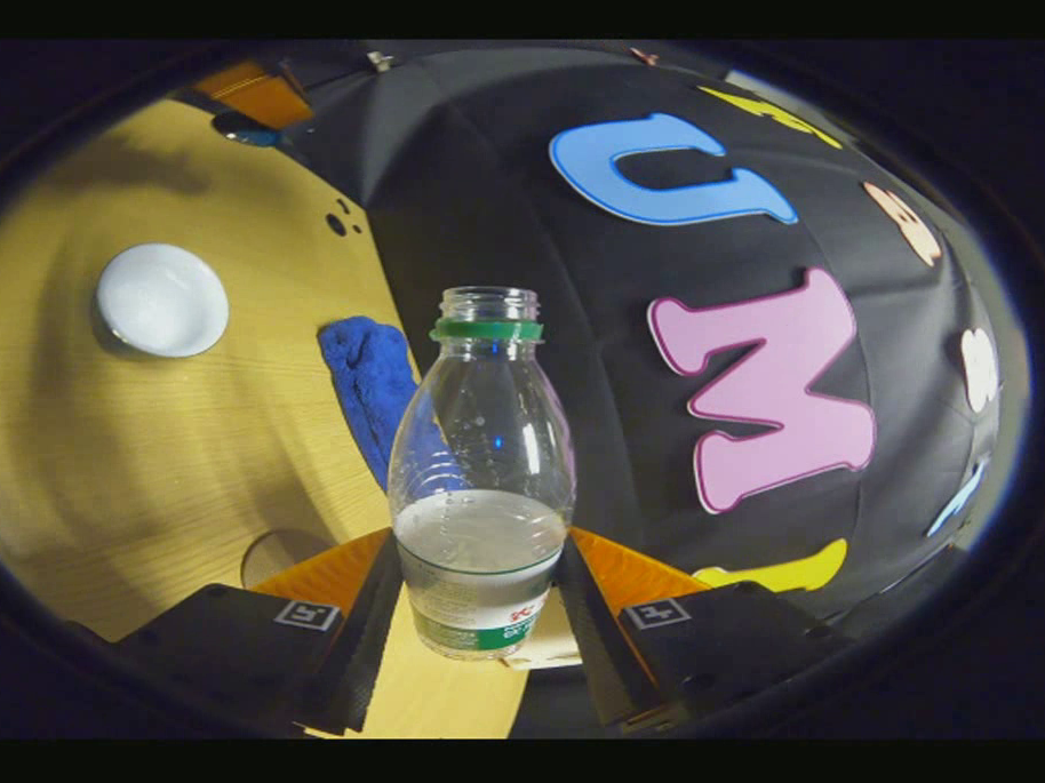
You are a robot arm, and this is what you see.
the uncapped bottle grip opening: 6 cm
